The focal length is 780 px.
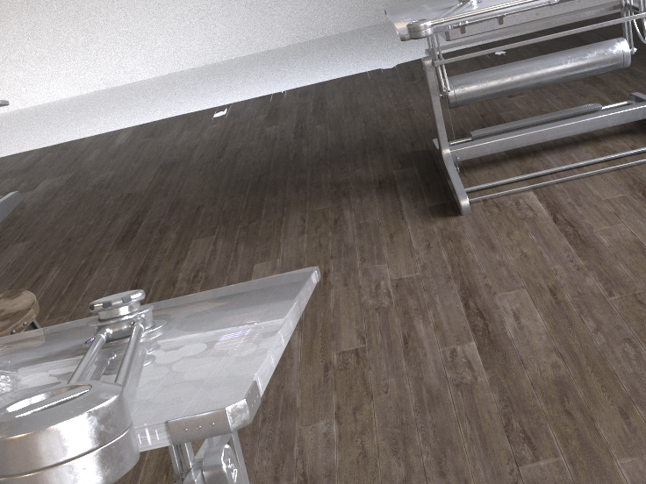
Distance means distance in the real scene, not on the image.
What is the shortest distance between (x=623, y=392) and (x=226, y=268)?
1.77m

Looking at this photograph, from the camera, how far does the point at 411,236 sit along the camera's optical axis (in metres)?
3.14

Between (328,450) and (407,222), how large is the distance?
4.51ft

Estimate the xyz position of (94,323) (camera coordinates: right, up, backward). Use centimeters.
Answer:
(-37, -13, -130)

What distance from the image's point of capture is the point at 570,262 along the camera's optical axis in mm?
2642

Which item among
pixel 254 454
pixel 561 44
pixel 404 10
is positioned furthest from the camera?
pixel 561 44

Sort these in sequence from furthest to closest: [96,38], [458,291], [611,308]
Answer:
[96,38] → [458,291] → [611,308]

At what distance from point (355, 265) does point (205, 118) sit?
316 cm

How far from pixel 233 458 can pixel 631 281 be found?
1.63 m

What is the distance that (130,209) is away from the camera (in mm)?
4330

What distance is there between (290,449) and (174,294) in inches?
48.4

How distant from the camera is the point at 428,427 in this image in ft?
6.80

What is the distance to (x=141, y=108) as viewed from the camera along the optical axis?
6.76 m

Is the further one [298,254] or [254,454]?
[298,254]

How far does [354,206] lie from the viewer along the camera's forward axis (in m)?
3.57

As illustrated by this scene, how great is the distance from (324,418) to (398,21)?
5.79ft

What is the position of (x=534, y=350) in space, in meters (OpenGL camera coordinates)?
(0.61, -0.31, -2.25)

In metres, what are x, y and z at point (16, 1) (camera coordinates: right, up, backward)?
(-3.05, 2.40, -7.74)

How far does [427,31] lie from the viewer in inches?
108

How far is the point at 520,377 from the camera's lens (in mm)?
2158

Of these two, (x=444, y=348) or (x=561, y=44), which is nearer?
(x=444, y=348)

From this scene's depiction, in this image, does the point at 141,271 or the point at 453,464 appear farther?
the point at 141,271

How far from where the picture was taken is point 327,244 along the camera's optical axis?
327 centimetres
